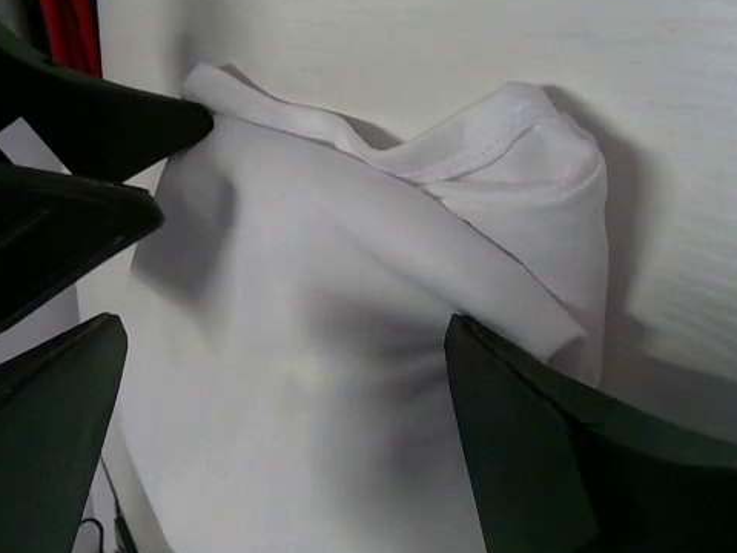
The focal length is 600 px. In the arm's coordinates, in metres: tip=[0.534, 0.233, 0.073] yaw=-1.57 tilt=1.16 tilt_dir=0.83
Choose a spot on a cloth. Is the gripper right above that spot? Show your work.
Cloth: pixel (307, 269)
Going straight down, the gripper lands at: (393, 307)
Gap right in the image ≈ -0.034 m
Gap up in the image ≈ 0.004 m
Image right, in the arm's axes = (cos(yaw), sin(yaw)) = (cos(-1.57), sin(-1.57)) = (0.001, -1.000)
Image up, in the arm's axes = (-sin(yaw), cos(yaw)) = (1.000, 0.001)
Move = gap right × image right + gap up × image up = -0.034 × (0.001, -1.000) + 0.004 × (1.000, 0.001) = (0.004, 0.034) m
Goal = tip + move = (0.534, 0.233) + (0.004, 0.034) = (0.538, 0.267) m
Distance to move = √(0.004² + 0.034²) = 0.034 m
Lined up (within 0.02 m)? 0.034 ≥ 0.02, so no
